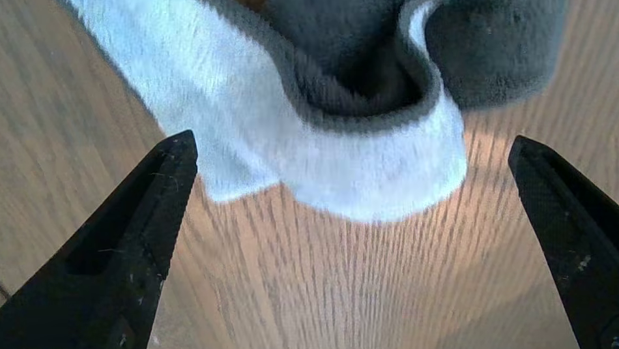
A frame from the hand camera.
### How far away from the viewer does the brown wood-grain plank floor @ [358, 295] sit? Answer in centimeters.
29.6cm

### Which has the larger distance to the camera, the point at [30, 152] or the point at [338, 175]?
the point at [30, 152]

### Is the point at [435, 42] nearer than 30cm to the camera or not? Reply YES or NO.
YES

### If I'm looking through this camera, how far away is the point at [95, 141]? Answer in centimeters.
21.3cm

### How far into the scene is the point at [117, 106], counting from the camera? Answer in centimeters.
19.9cm

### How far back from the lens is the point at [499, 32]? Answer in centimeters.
14.2cm

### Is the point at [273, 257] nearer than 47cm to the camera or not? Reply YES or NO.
YES

